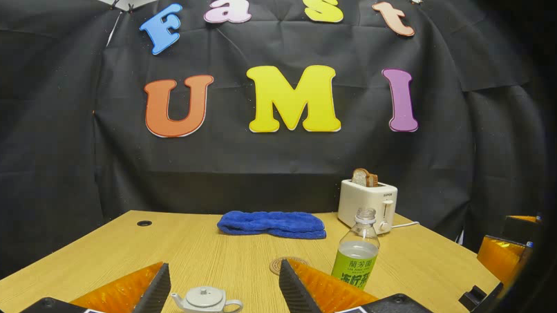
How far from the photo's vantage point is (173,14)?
833 millimetres

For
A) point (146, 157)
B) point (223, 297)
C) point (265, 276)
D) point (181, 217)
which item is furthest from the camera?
point (146, 157)

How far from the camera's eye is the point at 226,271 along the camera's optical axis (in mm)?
383

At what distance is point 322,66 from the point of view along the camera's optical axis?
79.5 centimetres

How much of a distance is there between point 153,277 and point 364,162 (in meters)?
0.789

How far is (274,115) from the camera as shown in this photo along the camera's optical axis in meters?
0.791

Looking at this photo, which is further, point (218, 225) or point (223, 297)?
point (218, 225)

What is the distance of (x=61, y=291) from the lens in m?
0.164

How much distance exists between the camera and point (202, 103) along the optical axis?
0.798 metres

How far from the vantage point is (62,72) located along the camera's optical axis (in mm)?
536

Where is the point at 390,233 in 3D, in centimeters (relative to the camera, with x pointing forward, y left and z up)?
(59.1, -36.6, -25.1)

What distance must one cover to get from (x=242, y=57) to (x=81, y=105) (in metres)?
0.741

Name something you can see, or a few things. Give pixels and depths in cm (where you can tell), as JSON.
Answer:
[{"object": "wooden table", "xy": [195, 246], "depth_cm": 48.5}, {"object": "round coaster", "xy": [276, 266]}, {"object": "folded blue towel", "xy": [274, 224], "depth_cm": 60.9}, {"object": "small white teapot", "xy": [207, 307], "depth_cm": 20.3}, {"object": "white toaster", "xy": [367, 204]}, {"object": "green label", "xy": [356, 258], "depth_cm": 23.1}]

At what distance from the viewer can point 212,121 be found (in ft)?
2.586

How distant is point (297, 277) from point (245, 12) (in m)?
1.116

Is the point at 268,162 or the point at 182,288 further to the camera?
the point at 268,162

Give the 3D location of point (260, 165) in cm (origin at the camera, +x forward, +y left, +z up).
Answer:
(77.2, 6.1, -3.6)

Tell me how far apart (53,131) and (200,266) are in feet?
2.690
